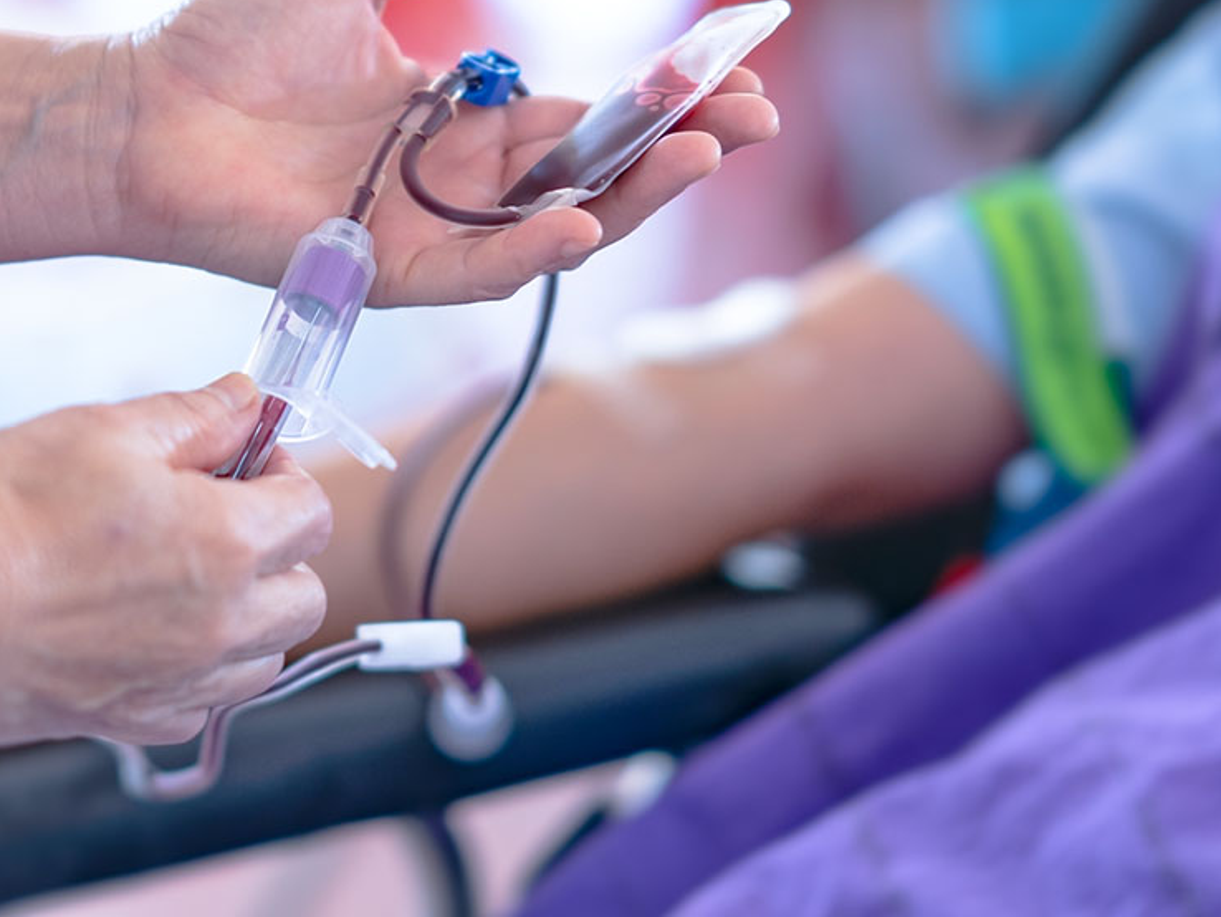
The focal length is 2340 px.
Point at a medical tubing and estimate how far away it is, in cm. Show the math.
Location: (487, 446)
Opposite edges: (416, 616), (555, 273)
Span in pixels = sqrt((555 - 416)^2 + (616 - 273)^2) = 370 px
Real span: about 12.9 cm
Distance from the camera = focal length * real span / span in pixels = 2340 * 12.9 / 370 = 81.6 cm
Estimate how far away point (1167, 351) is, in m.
0.97
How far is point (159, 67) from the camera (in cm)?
71.2
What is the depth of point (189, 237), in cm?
71.2
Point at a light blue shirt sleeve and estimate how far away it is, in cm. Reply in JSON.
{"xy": [1201, 133], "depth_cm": 101.0}
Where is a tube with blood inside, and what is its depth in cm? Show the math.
Location: (310, 348)
Opposite edges: (257, 475), (339, 219)
Span in pixels = sqrt((339 - 257)^2 + (475 - 219)^2) = 269 px
Real span: about 7.7 cm
Distance from the camera = focal length * real span / span in pixels = 2340 * 7.7 / 269 = 67.0 cm
